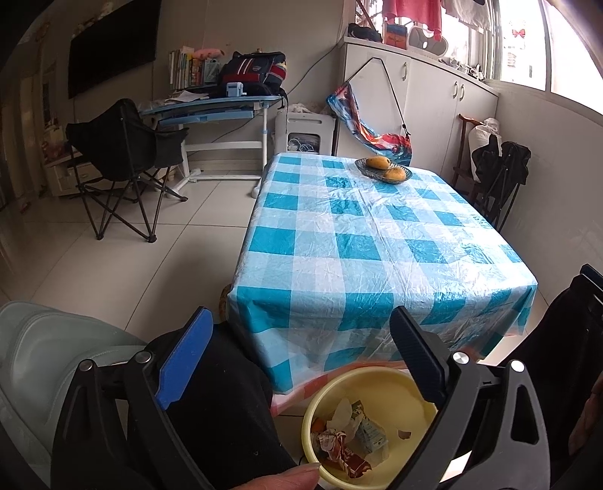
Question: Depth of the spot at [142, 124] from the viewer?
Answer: 69.5 cm.

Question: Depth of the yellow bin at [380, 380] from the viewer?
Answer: 33.9 cm.

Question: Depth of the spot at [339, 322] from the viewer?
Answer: 24.0 cm.

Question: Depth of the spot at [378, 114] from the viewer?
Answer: 119.7 cm.

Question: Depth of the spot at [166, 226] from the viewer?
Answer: 105.3 cm.

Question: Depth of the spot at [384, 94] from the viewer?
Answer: 111.0 cm.

